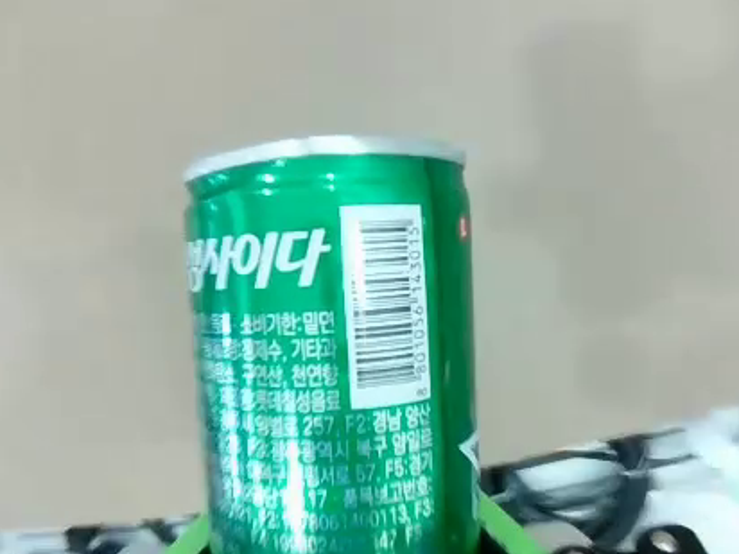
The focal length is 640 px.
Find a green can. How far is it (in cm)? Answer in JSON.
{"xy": [332, 282], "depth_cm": 9.2}
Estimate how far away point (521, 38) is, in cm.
29.8
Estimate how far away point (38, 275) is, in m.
0.444
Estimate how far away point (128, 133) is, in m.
0.381
